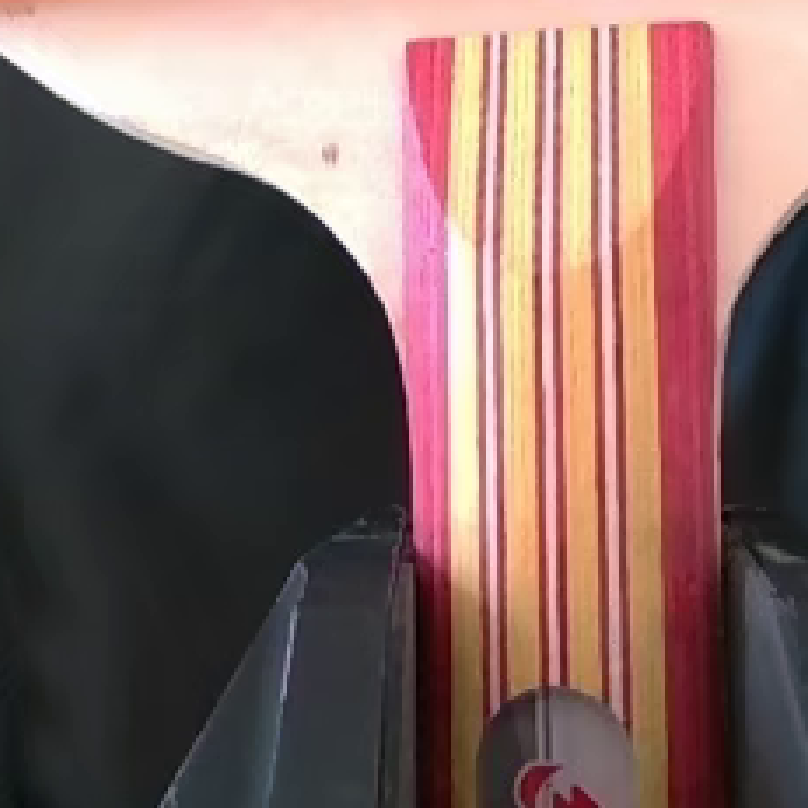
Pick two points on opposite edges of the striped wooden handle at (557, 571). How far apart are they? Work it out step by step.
Physical size: about 2.3 cm
Opposite edges: (422, 574), (716, 568)
Size in pixels = sqrt((716 - 422)^2 + (574 - 568)^2) = 294 px
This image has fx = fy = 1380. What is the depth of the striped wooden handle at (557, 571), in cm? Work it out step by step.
Depth = focal length * physical size / size in pixels = 1380 * 2.3 / 294 = 10.8 cm
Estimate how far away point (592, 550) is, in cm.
10.8
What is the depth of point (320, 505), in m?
0.169
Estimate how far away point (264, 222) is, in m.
0.176
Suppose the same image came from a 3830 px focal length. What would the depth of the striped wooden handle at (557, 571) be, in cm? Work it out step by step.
Depth = focal length * physical size / size in pixels = 3830 * 2.3 / 294 = 30.0 cm
